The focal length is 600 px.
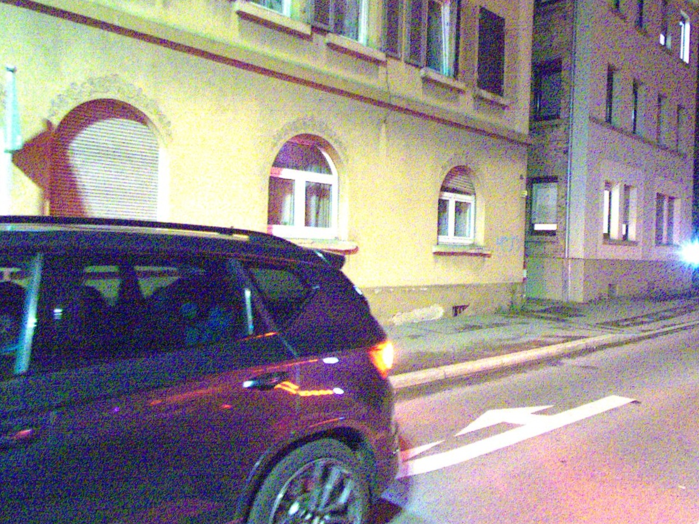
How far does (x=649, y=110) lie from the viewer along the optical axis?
60.3 feet

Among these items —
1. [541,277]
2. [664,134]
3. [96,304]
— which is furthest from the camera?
[664,134]

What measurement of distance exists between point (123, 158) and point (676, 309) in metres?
13.0

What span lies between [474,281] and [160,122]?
723 cm

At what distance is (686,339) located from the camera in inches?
405

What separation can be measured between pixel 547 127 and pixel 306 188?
969cm

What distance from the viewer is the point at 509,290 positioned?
518 inches

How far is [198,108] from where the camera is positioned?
7761 mm

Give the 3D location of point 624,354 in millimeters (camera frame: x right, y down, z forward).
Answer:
(3973, 1293, 8687)

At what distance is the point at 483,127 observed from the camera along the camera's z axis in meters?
12.2

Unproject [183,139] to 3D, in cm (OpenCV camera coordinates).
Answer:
(-213, -151, 762)

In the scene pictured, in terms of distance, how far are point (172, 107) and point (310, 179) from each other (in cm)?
290

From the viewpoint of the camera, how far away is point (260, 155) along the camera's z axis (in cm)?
848

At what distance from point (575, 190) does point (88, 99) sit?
12754 millimetres

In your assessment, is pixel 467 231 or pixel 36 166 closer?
pixel 36 166

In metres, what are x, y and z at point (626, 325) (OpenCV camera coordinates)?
(5.41, 1.19, 11.73)

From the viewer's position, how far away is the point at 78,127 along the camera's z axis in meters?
6.91

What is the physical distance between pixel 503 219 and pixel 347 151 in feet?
15.8

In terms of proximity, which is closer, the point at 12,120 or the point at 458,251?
the point at 12,120

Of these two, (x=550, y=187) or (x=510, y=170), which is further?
(x=550, y=187)

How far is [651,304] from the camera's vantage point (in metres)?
15.3

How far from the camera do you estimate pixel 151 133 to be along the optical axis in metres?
7.53

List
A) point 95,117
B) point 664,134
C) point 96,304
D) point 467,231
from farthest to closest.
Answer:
1. point 664,134
2. point 467,231
3. point 95,117
4. point 96,304
